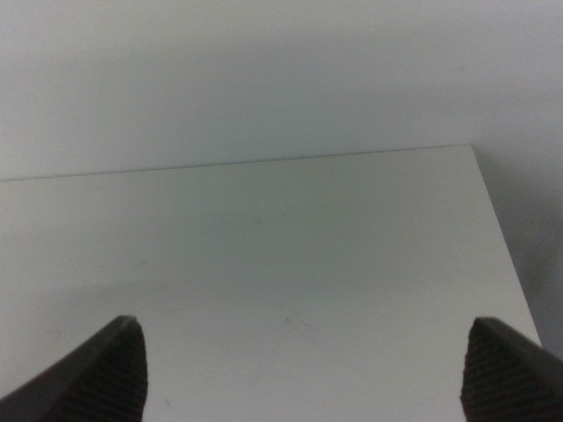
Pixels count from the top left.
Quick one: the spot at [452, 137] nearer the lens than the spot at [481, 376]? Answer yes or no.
no

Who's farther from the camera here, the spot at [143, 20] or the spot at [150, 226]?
the spot at [150, 226]

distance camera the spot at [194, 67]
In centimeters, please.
56.1 centimeters

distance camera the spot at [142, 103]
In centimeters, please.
59.6 centimeters

